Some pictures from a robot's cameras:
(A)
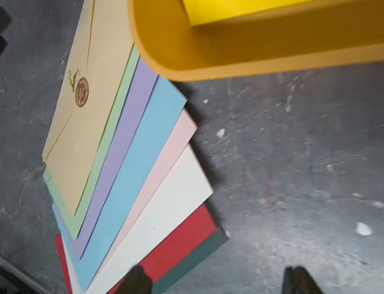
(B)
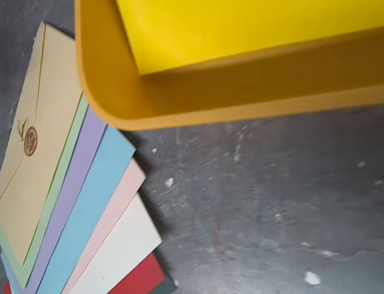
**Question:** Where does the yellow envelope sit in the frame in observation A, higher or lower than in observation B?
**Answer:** higher

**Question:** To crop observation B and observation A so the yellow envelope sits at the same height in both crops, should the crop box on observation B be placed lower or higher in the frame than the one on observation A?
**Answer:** lower

